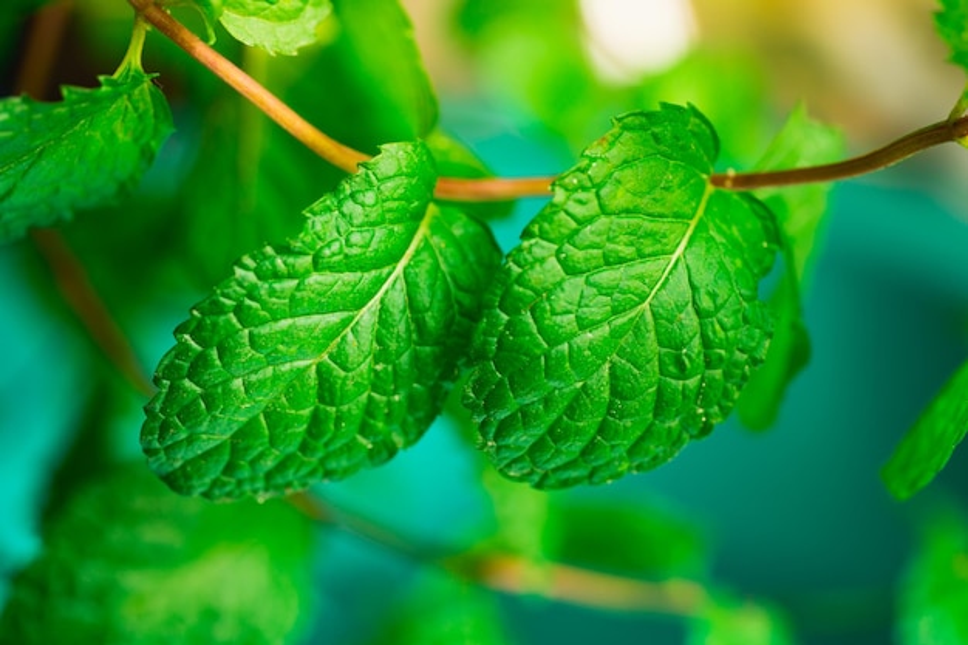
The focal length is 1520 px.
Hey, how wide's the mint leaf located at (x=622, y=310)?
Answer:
about 3.0cm
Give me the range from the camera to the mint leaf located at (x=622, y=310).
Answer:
about 16.8cm
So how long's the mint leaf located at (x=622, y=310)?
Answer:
about 4.4cm
